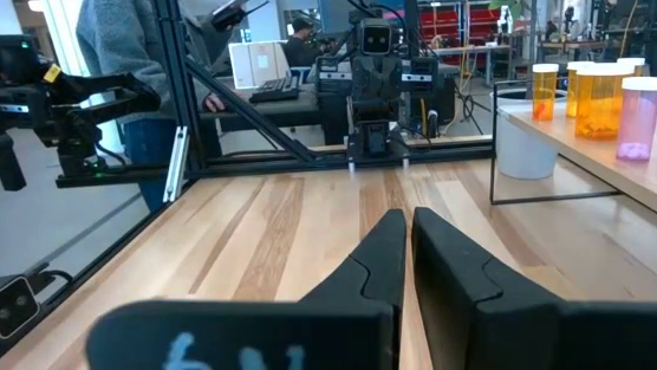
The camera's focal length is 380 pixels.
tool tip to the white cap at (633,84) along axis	214 millimeters
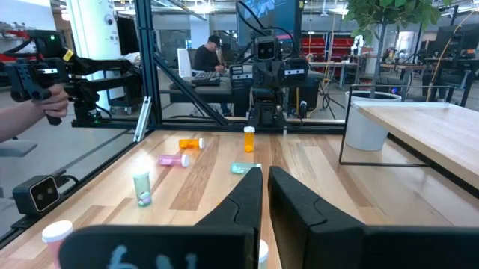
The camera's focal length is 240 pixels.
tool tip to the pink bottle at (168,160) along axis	359 millimeters
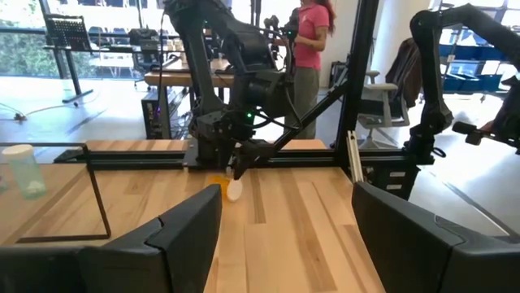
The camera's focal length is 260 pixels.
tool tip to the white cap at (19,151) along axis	177 millimeters
